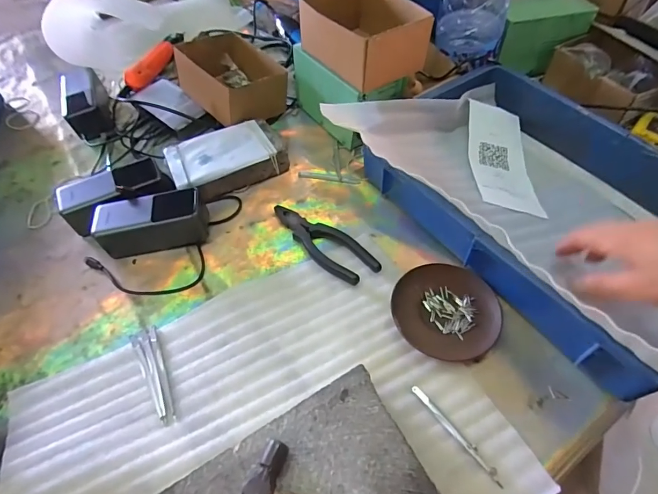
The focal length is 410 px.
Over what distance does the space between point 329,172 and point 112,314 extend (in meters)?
0.341

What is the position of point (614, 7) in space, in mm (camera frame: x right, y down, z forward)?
(499, -419, 711)

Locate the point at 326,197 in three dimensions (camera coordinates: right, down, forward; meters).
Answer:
(-0.004, -0.070, 0.575)

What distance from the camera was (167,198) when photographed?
0.521 metres

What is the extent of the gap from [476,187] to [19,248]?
1.991 feet

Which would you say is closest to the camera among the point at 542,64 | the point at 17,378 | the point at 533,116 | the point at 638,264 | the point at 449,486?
the point at 638,264

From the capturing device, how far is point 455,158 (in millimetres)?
564

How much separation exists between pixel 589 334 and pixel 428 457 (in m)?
0.186

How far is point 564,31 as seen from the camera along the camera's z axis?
27.18 inches

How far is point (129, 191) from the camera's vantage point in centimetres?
52.6

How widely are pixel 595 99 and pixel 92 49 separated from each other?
2.921ft

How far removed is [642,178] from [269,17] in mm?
732

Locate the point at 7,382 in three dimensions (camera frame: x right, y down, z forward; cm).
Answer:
(-34.7, 14.7, 43.9)

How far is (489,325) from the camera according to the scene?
43.9 cm

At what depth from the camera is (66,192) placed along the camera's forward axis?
1.736 ft

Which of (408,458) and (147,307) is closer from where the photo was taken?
(408,458)

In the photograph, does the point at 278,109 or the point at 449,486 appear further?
the point at 278,109

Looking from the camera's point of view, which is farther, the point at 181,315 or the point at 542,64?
the point at 542,64

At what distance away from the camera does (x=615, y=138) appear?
535 mm

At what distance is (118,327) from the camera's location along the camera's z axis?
0.467 meters

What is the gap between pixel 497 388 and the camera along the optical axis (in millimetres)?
413

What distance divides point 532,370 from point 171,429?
0.369 metres

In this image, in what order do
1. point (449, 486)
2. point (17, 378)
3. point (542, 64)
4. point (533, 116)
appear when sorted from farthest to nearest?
point (542, 64) > point (533, 116) > point (17, 378) > point (449, 486)
